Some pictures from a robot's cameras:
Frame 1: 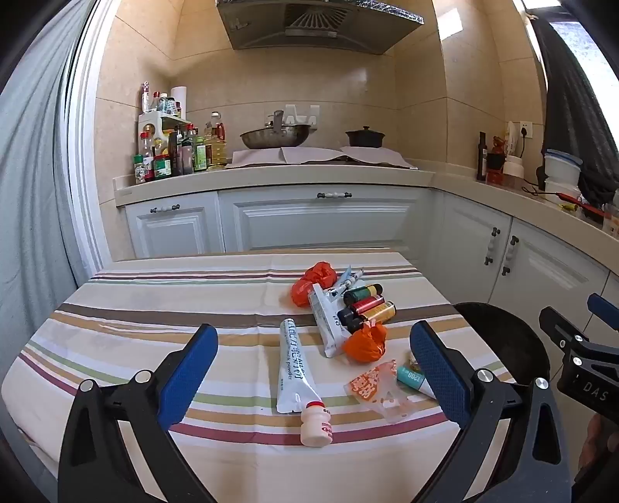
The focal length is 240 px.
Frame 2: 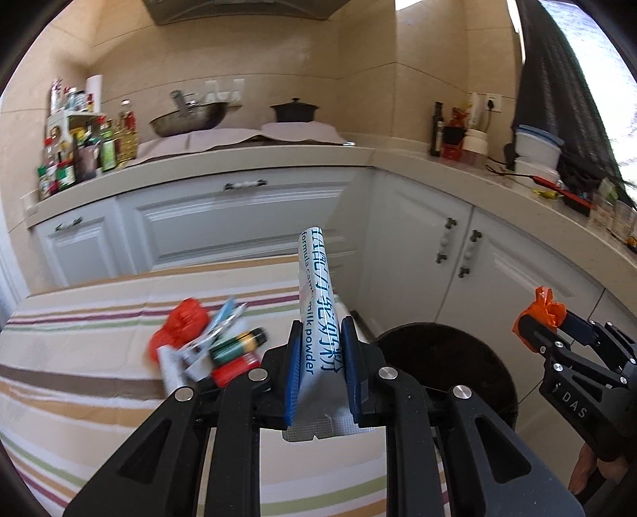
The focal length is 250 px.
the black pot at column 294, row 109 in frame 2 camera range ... 78.3 centimetres
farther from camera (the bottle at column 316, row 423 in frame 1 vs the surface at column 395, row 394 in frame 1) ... The surface at column 395, row 394 in frame 1
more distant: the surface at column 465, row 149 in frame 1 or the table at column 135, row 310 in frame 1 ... The surface at column 465, row 149 in frame 1
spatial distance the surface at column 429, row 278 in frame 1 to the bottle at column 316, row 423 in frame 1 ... 91.1 centimetres
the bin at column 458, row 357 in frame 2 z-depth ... 37.9 centimetres
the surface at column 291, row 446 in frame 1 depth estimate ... 15.2 centimetres
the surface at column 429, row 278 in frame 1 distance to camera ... 92.0 centimetres
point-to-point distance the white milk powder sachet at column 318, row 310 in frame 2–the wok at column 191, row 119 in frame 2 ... 82.5 centimetres
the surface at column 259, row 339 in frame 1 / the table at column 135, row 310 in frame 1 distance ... 23.2 centimetres
